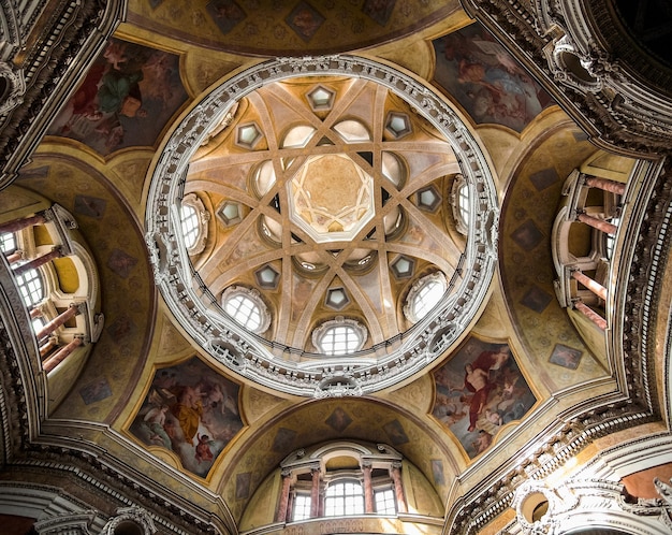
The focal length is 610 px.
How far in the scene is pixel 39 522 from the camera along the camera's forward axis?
45.0 ft

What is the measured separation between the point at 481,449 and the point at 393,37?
12.0 meters

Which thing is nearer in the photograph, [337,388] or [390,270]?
[337,388]

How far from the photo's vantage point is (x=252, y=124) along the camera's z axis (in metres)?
24.2

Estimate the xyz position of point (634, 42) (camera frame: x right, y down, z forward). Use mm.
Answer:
(5055, -3803, 10359)

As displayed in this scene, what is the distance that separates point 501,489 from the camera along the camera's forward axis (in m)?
15.9

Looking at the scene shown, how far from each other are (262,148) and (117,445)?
13.1 meters

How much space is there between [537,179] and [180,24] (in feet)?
34.7

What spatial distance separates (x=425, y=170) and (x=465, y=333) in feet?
27.2

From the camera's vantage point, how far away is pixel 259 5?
54.6 feet

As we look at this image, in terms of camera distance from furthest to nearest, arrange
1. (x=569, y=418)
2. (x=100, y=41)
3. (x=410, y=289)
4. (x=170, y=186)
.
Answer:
(x=410, y=289) > (x=170, y=186) > (x=569, y=418) > (x=100, y=41)

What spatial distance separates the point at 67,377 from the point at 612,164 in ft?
52.2

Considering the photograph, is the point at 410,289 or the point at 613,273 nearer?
the point at 613,273

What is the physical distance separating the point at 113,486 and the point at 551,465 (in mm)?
11055

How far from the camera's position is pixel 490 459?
17.3 m

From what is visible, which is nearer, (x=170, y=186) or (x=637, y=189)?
(x=637, y=189)

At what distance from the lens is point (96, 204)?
17797mm

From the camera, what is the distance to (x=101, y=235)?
60.3ft

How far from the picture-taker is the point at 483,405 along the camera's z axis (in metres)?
18.7

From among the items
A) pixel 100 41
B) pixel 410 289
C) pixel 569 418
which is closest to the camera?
pixel 100 41

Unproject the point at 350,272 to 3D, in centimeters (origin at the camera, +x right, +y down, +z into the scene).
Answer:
(64, 21, 2727)

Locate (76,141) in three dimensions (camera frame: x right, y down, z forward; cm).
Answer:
(-676, -329, 1597)

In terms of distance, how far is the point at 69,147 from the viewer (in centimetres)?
1588
